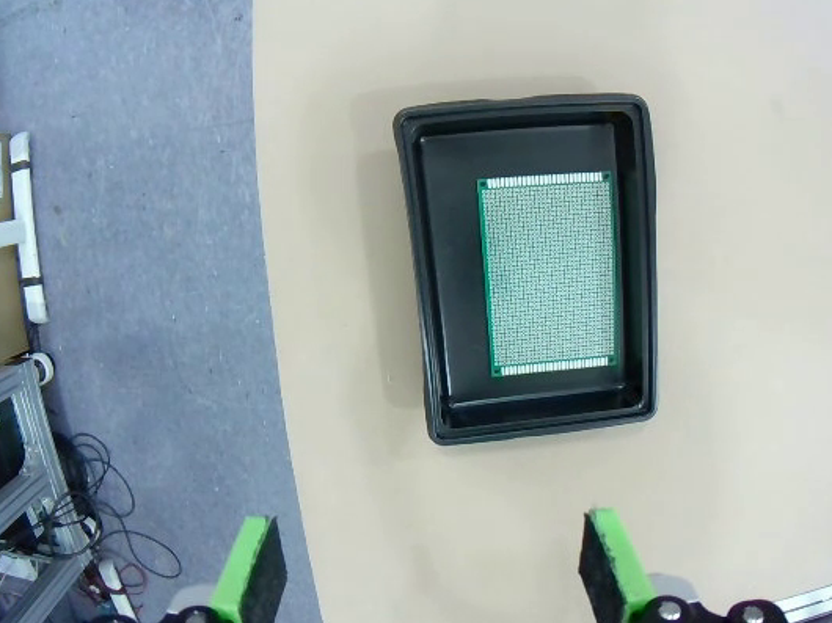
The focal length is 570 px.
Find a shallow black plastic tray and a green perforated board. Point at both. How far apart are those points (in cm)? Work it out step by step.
Shallow black plastic tray: pixel (451, 143), depth ≈ 30.6 cm
Green perforated board: pixel (548, 225), depth ≈ 32.0 cm
Difference in the image plane ≈ 7.2 cm
Depth difference = 32.0 − 30.6 = 1.4 cm
Straight-line distance = √(difference in the image plane² + depth difference²) = √(7.2² + 1.4²) = 7.3 cm
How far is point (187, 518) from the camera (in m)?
1.395
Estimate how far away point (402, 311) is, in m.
0.338
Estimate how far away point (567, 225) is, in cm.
32.0
